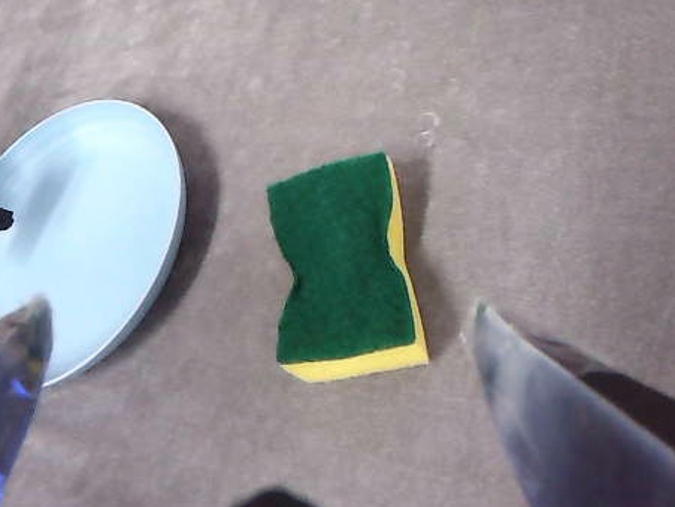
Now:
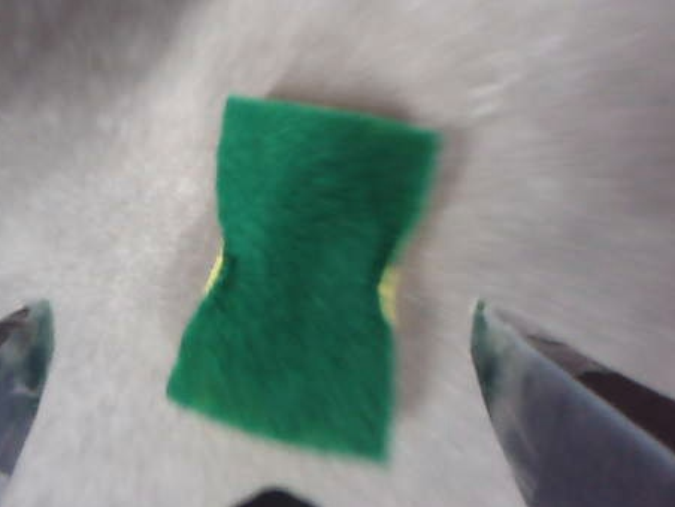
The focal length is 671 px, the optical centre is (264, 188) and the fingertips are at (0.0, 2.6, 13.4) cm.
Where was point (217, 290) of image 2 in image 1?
[291, 291]
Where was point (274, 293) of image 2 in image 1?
[321, 275]
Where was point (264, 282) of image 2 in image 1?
[314, 272]
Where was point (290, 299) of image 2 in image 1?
[331, 273]
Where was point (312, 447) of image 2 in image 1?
[369, 349]
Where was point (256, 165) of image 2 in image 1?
[291, 213]
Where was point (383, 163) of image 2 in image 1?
[362, 178]
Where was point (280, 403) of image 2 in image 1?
[341, 331]
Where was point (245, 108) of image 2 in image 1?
[277, 187]
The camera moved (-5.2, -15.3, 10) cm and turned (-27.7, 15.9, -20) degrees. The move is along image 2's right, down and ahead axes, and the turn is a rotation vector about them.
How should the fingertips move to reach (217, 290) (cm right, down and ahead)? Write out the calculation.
Same point in image 1: (291, 291)
Lens distortion: small
Corrected for the turn = (291, 291) rotated by (27.7, -15.9, 20) degrees = (119, -72)
Disparity in y = -72 − 290 = -362 px
Pixels from centre = -72 − 188 = -260 px
Depth = (focal length × move down − pixels from centre × move ahead) / disparity = (671 × (-15.3) − (-260) × 10) / (-362) = (-10266.3 − (-2600)) / (-362) = -7666.3 / (-362) = 21.2 cm
Right of the camera = (x − centre x) × depth / focal length = (217 − 264) × 21.2 / 671 = -1.5 cm
Down from the camera = (y − centre y) × depth / focal length = (290 − 188) × 21.2 / 671 = 3.2 cm
From the fingertips = (right, down, depth) − fingertips = (-1.5, 3.2, 21.2) − (0.0, 2.6, 13.4) = (-1.5, 0.6, 7.8) cm
Is that point where the fingertips would close? no
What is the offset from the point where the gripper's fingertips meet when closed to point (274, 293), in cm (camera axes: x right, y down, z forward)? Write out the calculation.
Same point in image 1: (321, 275)
Lens distortion: small
Corrected for the turn = (321, 275) rotated by (27.7, -15.9, 20) degrees = (156, -76)
Disparity in y = -76 − 293 = -369 px
Pixels from centre = -76 − 188 = -264 px
Depth = (focal length × move down − pixels from centre × move ahead) / disparity = (671 × (-15.3) − (-264) × 10) / (-369) = (-10266.3 − (-2640)) / (-369) = -7626.3 / (-369) = 20.7 cm
Right of the camera = (x − centre x) × depth / focal length = (274 − 264) × 20.7 / 671 = 0.3 cm
Down from the camera = (y − centre y) × depth / focal length = (293 − 188) × 20.7 / 671 = 3.2 cm
From the fingertips = (right, down, depth) − fingertips = (0.3, 3.2, 20.7) − (0.0, 2.6, 13.4) = (0.3, 0.6, 7.3) cm
Is that point where the fingertips would close? no
